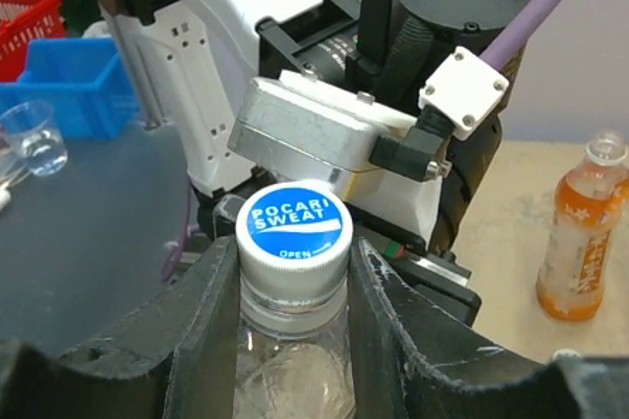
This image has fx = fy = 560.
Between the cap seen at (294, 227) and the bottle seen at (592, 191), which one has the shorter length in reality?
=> cap
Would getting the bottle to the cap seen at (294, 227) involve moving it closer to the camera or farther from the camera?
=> closer
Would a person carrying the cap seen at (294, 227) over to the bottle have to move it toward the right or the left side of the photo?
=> right
